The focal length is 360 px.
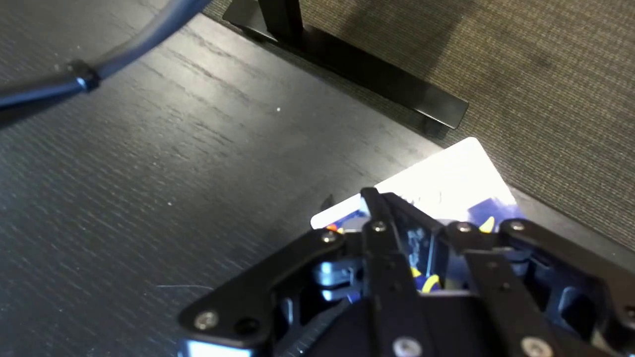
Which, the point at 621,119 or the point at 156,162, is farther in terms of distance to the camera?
the point at 621,119

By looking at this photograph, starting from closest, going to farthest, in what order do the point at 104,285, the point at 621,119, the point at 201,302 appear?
the point at 201,302
the point at 104,285
the point at 621,119

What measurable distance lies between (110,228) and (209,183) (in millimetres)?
55

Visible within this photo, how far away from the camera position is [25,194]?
192mm

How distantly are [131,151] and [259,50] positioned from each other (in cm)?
8.9

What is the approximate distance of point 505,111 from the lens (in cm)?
98.0

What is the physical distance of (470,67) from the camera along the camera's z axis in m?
1.001

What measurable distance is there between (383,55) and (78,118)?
92.5cm

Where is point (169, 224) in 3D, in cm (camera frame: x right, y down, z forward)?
(-7.6, 2.3, 18.5)

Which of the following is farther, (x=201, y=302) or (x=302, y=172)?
(x=302, y=172)

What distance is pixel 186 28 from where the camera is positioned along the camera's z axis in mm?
209

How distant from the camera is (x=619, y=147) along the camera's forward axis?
955mm

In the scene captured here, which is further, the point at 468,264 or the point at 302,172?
the point at 302,172

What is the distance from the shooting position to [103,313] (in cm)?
17.6

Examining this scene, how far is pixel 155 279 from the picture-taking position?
0.587ft

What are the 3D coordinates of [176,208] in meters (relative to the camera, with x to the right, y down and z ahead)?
(-0.073, 0.015, 0.186)

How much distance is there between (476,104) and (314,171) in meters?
0.927

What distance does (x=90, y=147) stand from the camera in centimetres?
19.6

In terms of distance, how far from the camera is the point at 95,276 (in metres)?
0.181

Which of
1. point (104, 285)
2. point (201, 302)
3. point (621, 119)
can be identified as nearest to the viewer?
point (201, 302)

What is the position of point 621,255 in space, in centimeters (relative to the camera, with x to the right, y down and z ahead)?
(14.2, 3.5, 17.1)

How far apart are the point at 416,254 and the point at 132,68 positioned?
18.3 centimetres

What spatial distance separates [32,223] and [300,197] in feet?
0.457
